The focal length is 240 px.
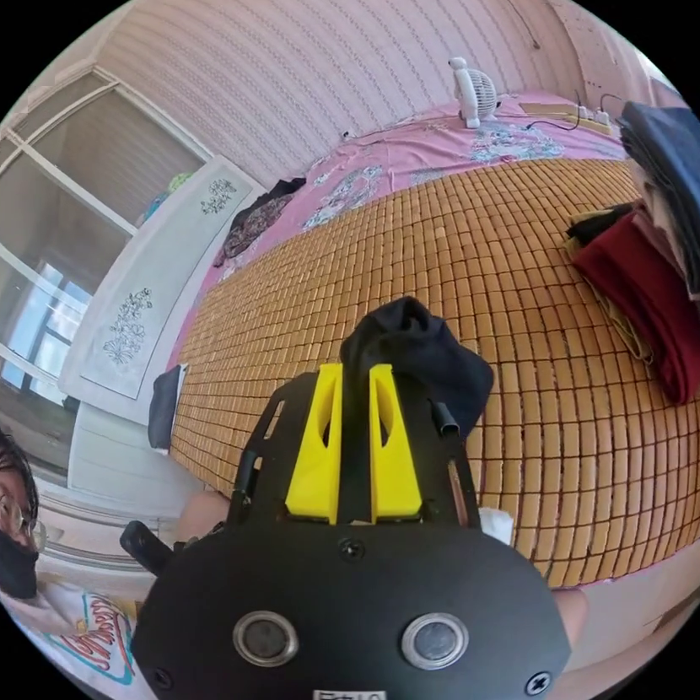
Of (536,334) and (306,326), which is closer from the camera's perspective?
(536,334)

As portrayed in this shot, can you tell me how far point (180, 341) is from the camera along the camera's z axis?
3.697 ft

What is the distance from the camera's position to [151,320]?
107.4 centimetres

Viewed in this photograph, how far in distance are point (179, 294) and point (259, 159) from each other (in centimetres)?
129.5

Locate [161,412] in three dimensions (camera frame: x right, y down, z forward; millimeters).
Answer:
(-806, 255, 791)

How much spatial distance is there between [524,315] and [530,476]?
0.746ft

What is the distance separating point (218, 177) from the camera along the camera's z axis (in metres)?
1.390

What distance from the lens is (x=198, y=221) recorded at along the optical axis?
4.258 ft

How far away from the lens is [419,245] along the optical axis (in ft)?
1.542

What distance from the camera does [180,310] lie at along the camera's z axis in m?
1.217

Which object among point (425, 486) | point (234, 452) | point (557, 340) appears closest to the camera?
point (425, 486)

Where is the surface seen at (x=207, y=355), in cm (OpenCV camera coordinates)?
(-55.9, 1.6, 82.3)

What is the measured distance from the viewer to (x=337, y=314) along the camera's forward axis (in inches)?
20.30

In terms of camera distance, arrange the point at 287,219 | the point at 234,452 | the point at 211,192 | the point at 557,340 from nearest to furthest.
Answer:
the point at 557,340 < the point at 234,452 < the point at 287,219 < the point at 211,192

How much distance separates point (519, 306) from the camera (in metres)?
0.302

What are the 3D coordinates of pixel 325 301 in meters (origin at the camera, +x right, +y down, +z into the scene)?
(-0.060, -0.117, 0.557)

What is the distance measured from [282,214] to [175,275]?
2.505 ft

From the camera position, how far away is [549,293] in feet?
0.923

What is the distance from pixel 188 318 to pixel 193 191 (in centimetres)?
95.8

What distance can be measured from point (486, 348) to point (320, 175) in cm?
136.0

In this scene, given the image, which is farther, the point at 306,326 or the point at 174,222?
the point at 174,222

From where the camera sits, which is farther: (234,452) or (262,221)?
(262,221)

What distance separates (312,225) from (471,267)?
2.165 feet
